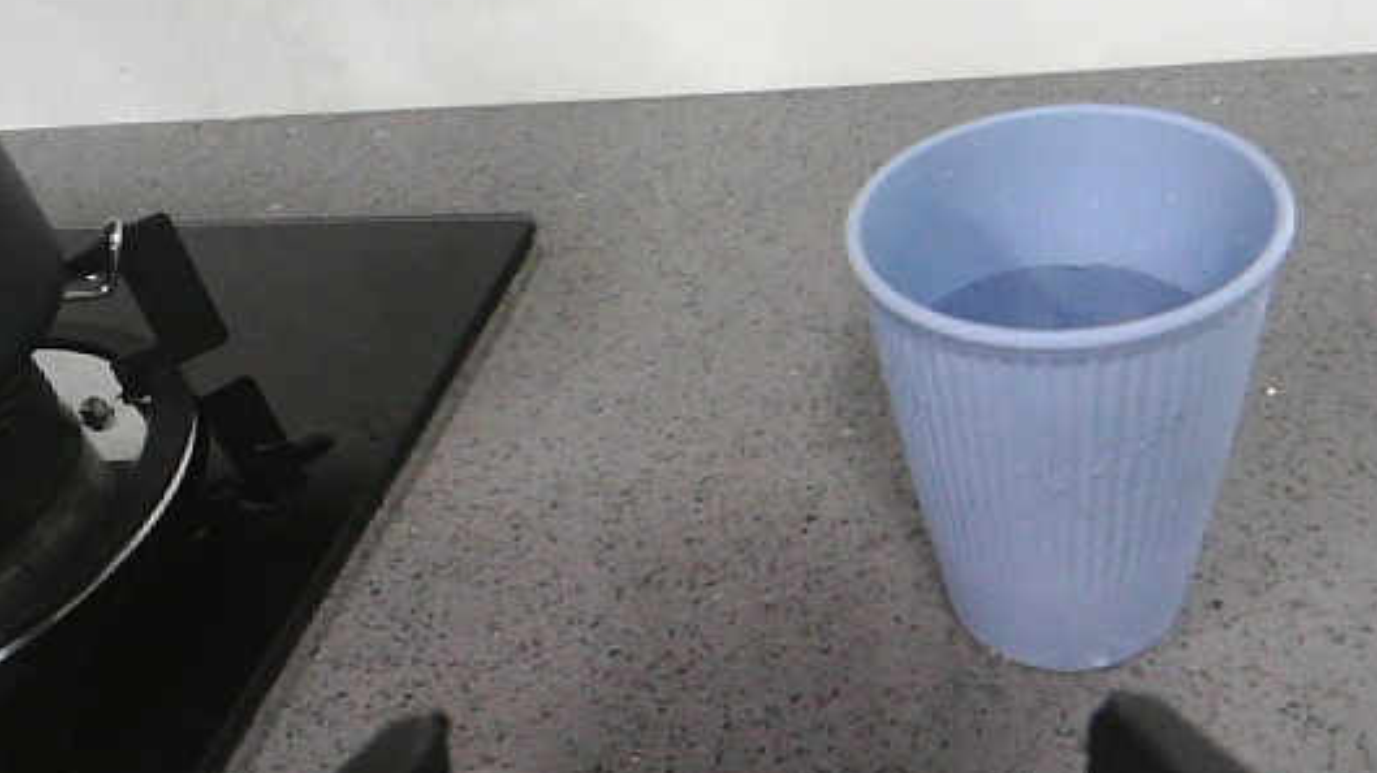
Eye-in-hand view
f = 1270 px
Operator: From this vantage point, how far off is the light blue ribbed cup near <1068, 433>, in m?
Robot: It's about 0.229 metres away.
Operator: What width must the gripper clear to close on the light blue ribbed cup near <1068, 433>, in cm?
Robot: 7.3 centimetres, roughly.
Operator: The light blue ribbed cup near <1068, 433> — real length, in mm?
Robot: I'd guess 117 millimetres.
